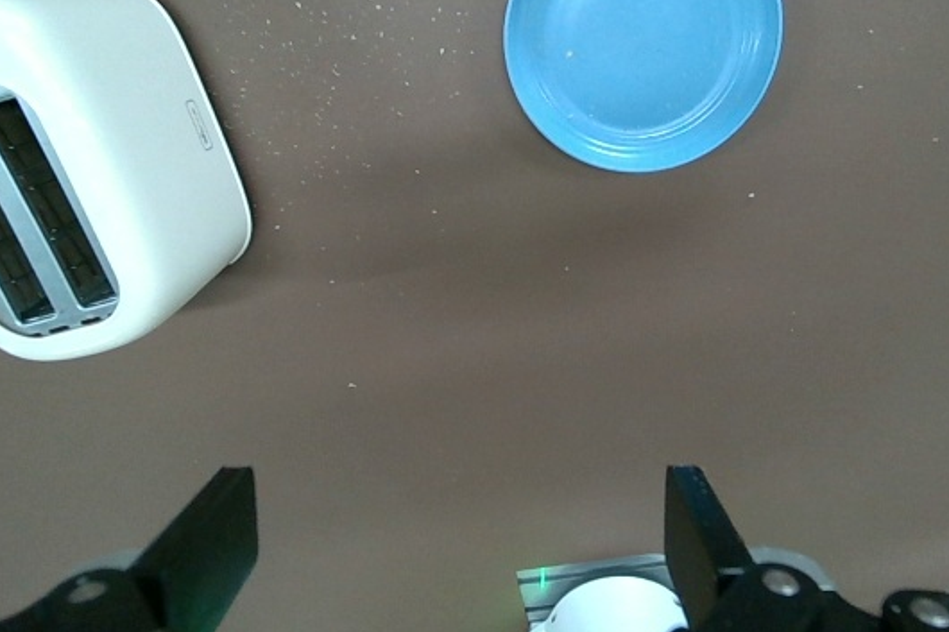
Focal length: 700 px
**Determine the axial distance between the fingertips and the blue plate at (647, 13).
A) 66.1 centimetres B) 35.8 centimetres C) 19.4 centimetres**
B

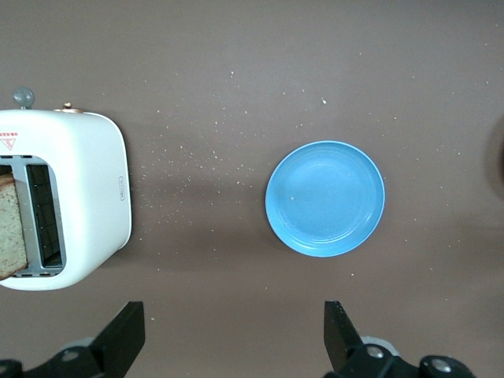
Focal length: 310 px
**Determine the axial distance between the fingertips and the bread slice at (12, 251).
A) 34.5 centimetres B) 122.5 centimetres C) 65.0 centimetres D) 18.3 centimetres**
D

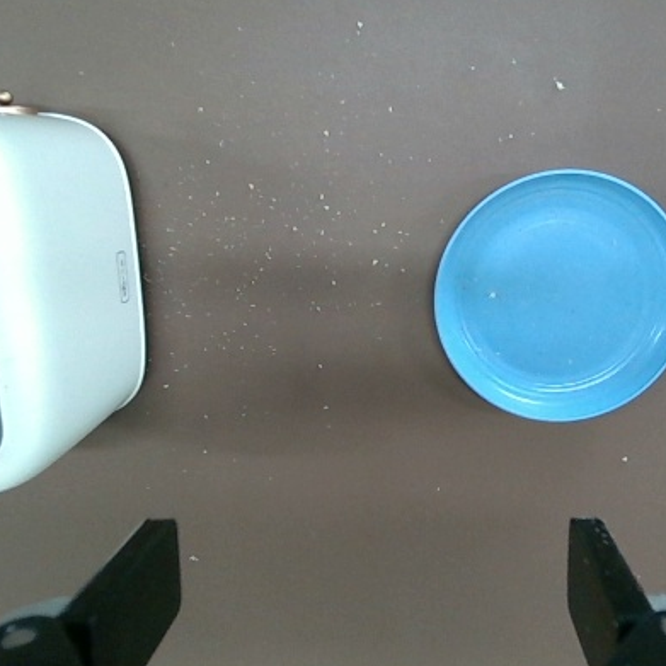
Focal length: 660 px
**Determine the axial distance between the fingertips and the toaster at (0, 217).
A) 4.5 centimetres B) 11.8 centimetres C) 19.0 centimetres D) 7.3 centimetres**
C

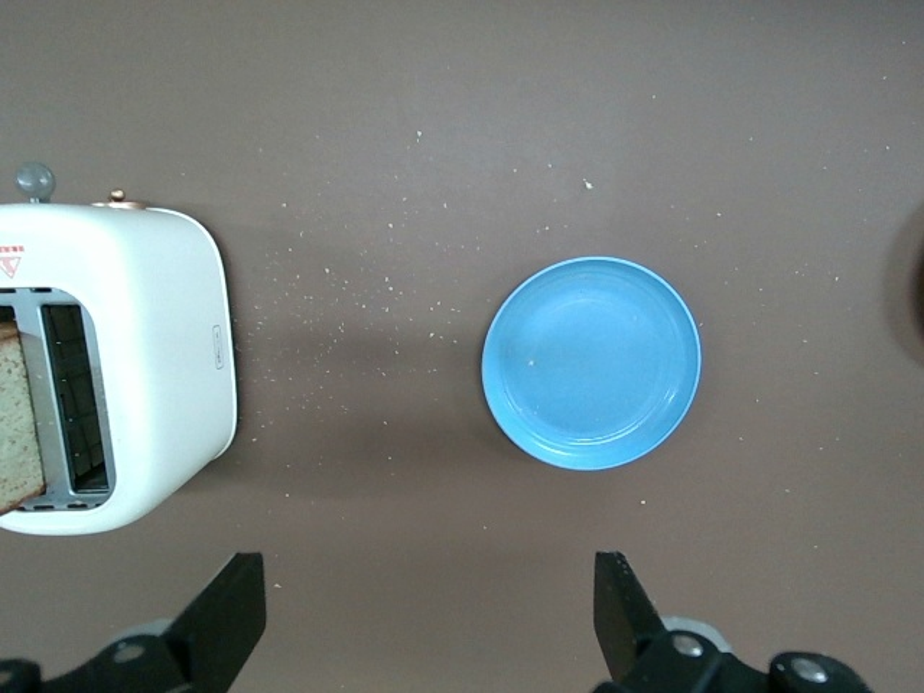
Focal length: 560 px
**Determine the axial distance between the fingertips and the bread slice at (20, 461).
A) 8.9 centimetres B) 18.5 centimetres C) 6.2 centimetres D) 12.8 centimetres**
B

